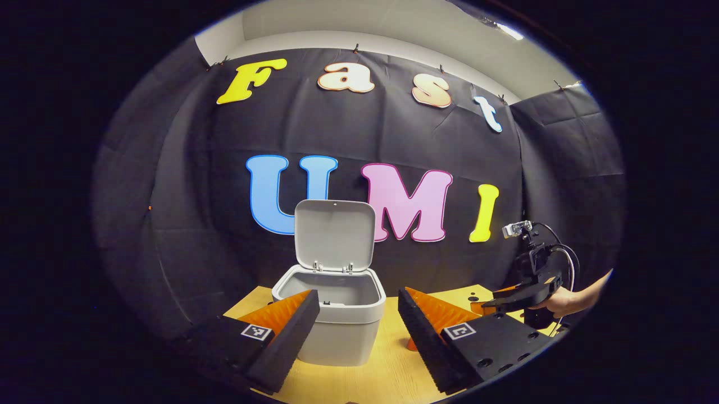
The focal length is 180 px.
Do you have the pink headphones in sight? no
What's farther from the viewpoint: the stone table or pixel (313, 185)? stone table not visible
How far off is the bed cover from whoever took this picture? bed cover not found
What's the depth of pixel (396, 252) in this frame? approx. 66.9 centimetres
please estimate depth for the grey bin approx. 24.2 centimetres
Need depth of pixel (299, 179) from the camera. approx. 58.0 centimetres
